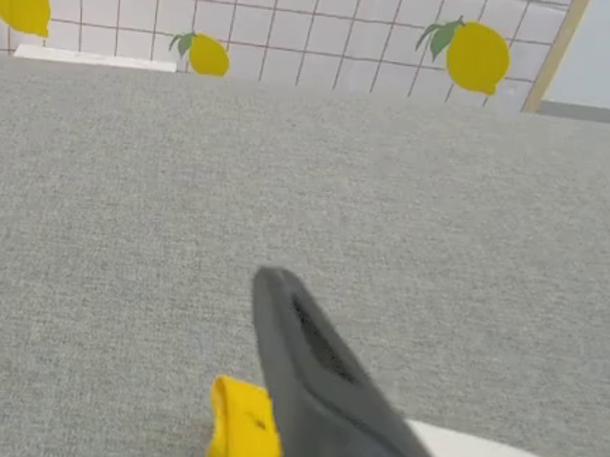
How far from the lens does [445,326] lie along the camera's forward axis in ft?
0.880

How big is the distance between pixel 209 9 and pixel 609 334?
0.711 m

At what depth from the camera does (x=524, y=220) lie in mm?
340

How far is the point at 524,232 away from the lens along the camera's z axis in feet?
1.090

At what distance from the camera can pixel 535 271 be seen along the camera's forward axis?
0.309 m

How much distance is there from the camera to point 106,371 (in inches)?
8.37

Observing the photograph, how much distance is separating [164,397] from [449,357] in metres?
0.101

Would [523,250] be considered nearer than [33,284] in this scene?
No

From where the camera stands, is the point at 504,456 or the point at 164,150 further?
the point at 164,150

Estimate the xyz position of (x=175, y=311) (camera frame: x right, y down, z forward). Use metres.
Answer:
(-0.044, 0.029, 0.241)

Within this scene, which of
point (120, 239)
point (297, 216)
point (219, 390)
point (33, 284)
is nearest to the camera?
point (219, 390)

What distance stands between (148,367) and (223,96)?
0.721 ft

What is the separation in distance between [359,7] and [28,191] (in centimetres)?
70.8

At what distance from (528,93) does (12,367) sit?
2.977ft

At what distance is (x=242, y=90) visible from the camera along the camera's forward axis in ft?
1.364

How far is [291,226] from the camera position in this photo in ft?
0.970

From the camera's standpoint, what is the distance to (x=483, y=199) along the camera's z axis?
348 mm

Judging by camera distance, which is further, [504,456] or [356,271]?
[356,271]

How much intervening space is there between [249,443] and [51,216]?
0.138 metres

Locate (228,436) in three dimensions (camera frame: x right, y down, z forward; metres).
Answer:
(-0.019, 0.053, 0.175)

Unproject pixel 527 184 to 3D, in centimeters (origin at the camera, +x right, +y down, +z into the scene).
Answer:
(10.2, -2.1, 37.3)

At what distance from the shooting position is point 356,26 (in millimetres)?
923

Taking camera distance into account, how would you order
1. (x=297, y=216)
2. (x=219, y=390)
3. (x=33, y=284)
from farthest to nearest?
1. (x=297, y=216)
2. (x=33, y=284)
3. (x=219, y=390)
